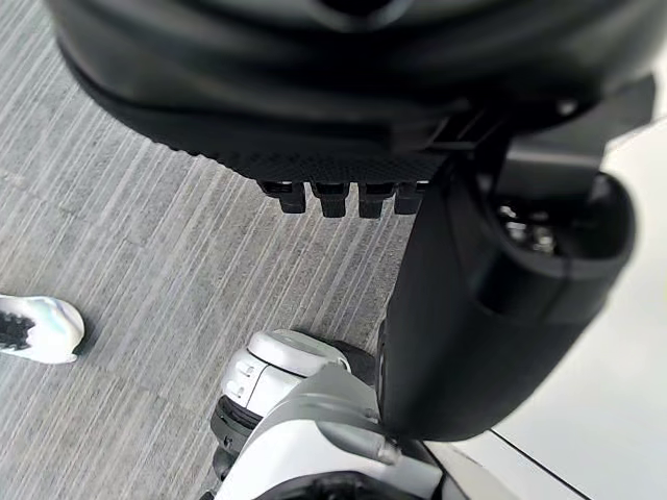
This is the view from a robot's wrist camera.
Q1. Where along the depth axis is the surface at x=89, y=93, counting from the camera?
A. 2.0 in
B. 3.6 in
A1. A. 2.0 in

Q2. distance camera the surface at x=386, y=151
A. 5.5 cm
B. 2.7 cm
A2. A. 5.5 cm

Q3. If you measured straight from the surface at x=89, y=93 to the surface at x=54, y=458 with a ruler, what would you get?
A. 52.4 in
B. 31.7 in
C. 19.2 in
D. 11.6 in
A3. B. 31.7 in

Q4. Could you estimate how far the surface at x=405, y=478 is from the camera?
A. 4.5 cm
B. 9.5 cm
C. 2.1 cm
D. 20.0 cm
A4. B. 9.5 cm

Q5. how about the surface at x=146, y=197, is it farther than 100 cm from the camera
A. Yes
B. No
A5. B. No

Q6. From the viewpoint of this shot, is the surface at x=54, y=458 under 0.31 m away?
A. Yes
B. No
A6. B. No

